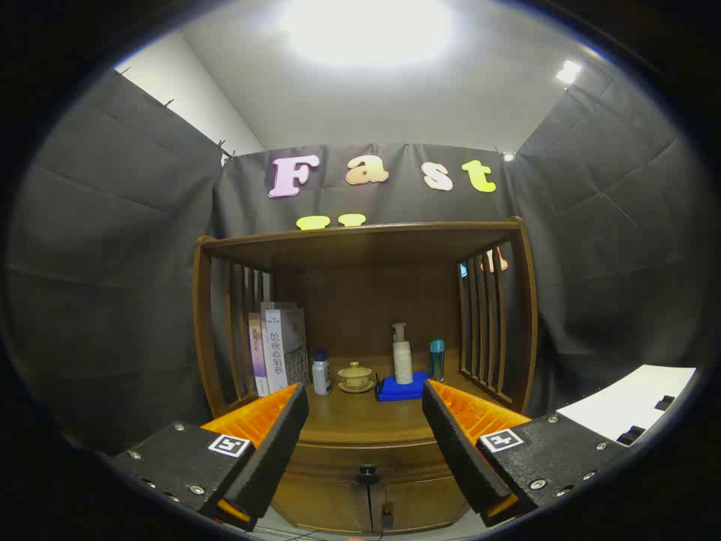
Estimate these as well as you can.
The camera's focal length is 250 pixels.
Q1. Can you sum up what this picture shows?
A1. A wide fisheye view past two open orange-and-black gripper fingers to a wooden cabinet holding books, bottles, a lidded cup and a folded blue item, with dark sheets and colourful letters behind it.

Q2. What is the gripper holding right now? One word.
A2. Nothing

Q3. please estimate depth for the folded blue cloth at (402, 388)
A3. about 502mm

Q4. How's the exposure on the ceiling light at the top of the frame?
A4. Blown out to white

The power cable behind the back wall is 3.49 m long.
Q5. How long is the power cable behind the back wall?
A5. 3.49 m

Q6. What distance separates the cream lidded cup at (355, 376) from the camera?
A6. about 512mm

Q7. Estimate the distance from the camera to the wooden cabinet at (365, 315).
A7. about 661mm

